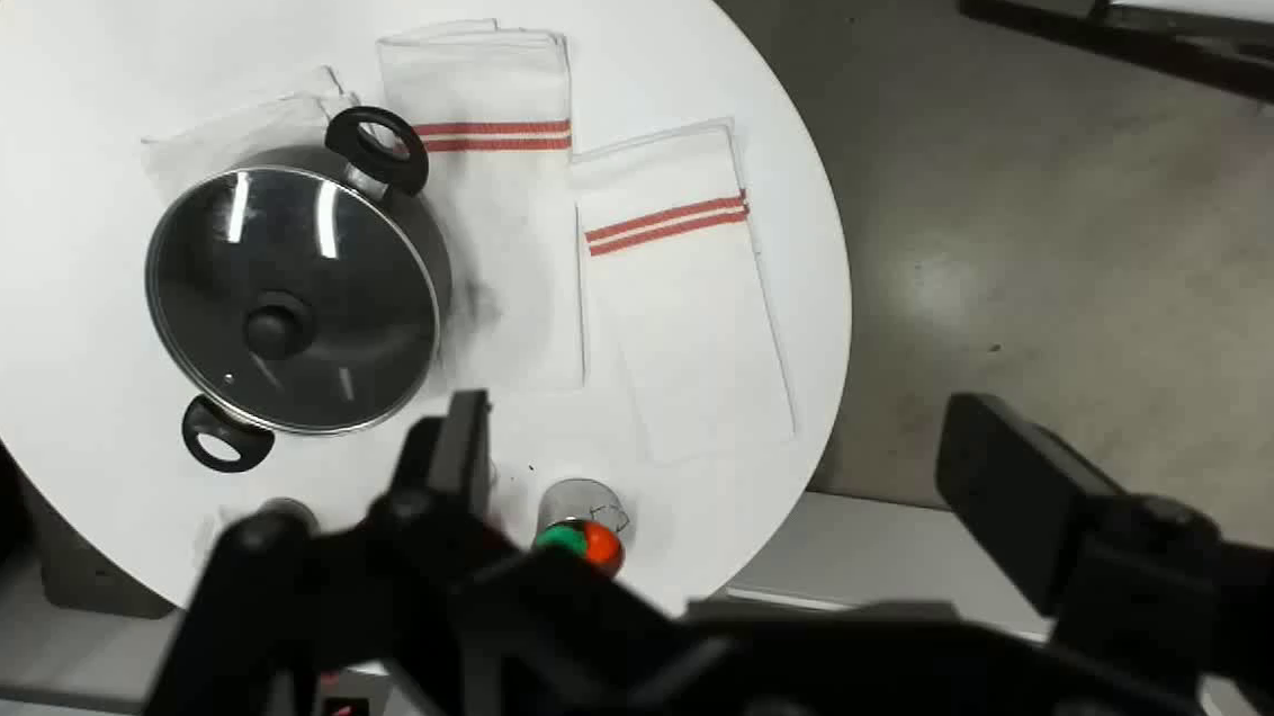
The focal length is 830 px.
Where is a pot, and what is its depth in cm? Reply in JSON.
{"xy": [427, 240], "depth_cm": 68.6}
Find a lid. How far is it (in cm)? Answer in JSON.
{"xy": [329, 267], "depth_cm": 65.3}
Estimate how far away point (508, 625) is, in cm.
9.0
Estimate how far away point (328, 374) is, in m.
0.699
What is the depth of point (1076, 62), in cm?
139.9
